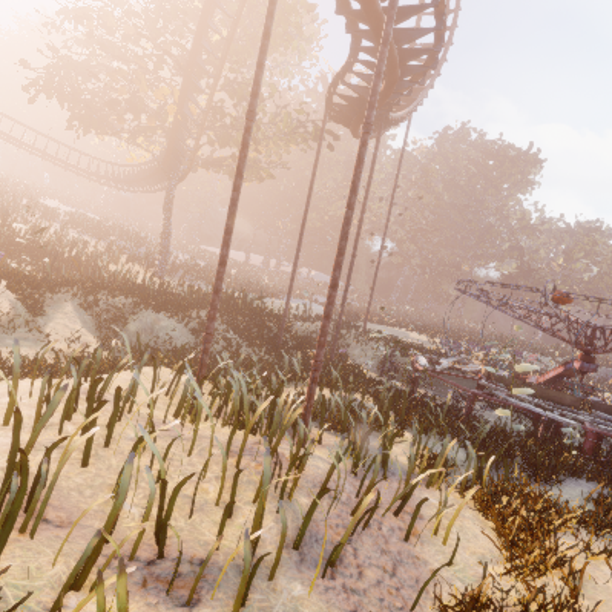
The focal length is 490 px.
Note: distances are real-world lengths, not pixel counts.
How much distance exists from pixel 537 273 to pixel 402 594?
195 ft

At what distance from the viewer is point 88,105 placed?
24412 millimetres

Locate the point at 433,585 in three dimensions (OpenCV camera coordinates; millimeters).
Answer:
(1502, 3317, 5789)

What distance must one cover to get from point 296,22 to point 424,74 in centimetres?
1425

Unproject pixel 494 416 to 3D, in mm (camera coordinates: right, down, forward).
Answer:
(5972, 3530, 15674)

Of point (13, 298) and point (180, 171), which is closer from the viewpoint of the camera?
point (13, 298)

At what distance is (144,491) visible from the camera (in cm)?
556

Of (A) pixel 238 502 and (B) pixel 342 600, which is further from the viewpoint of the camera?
(A) pixel 238 502

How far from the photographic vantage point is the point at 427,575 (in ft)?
19.4

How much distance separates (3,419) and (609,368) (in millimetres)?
45558

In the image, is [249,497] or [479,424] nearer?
[249,497]

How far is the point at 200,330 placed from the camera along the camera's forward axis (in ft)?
55.3

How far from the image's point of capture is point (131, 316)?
15456 mm

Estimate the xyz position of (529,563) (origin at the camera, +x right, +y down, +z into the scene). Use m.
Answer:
(2.83, 3.28, 6.23)

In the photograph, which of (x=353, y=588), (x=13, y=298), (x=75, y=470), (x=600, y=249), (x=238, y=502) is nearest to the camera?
(x=353, y=588)

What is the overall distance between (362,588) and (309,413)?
137 inches

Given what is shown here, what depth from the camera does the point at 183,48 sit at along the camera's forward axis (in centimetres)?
2329

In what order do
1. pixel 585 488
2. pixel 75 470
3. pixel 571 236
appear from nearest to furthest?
pixel 75 470
pixel 585 488
pixel 571 236

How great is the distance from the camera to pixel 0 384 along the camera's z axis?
291 inches

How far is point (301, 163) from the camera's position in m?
69.3

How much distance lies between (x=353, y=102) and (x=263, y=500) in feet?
46.4

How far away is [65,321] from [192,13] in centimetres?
2018

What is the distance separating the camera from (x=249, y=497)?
599cm
